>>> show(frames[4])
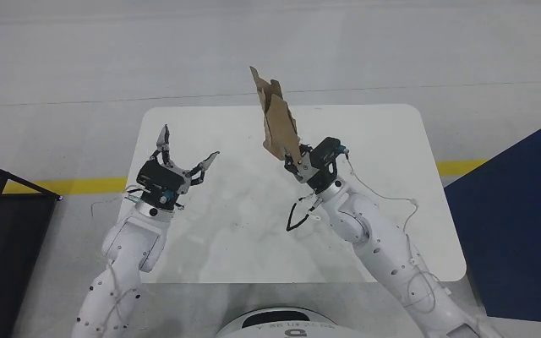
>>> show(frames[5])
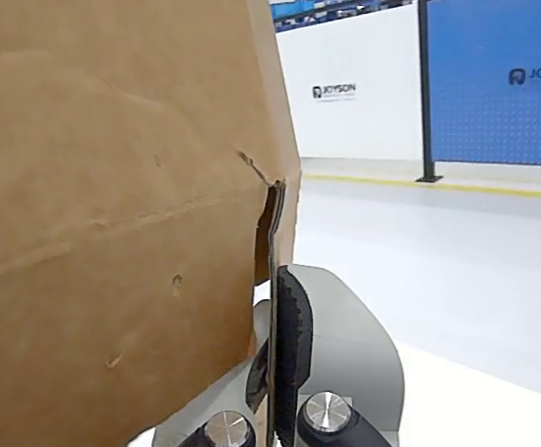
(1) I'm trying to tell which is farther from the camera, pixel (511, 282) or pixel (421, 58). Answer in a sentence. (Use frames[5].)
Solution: Pixel (421, 58) is deeper.
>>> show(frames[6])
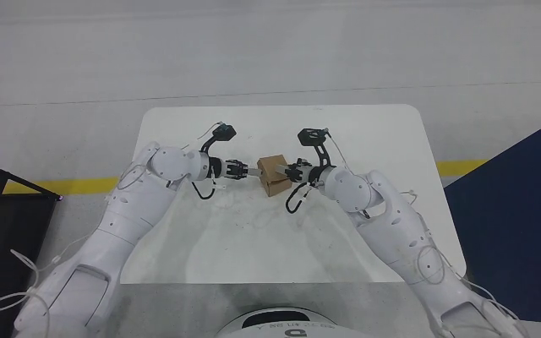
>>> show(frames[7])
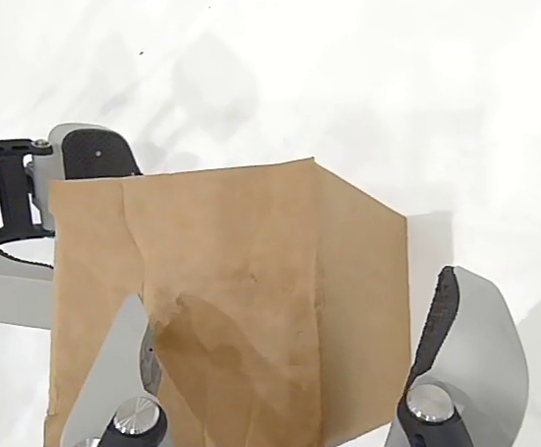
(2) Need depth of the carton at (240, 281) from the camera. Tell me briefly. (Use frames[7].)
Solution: Roughly 0.12 m from the viewpoint.
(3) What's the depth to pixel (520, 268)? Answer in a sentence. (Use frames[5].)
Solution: Pixel (520, 268) sits about 1.90 m away.
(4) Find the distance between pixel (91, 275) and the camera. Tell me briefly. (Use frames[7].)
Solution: Maybe 0.13 m.
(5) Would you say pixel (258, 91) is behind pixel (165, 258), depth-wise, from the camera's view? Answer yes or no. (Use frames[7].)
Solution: yes
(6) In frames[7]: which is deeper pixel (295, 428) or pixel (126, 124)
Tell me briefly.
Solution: pixel (126, 124)
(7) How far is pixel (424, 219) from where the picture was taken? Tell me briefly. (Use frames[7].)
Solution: 0.19 m from the camera.
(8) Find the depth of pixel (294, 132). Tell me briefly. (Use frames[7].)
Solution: 0.24 m.
